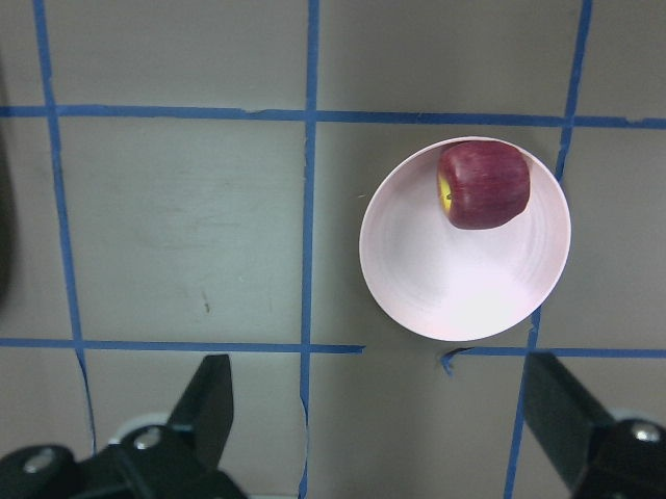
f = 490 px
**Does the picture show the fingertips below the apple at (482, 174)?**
yes

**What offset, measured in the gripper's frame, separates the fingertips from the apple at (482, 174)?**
right by 9.5 cm / up by 4.9 cm / forward by 24.6 cm

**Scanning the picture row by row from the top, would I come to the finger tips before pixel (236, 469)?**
yes

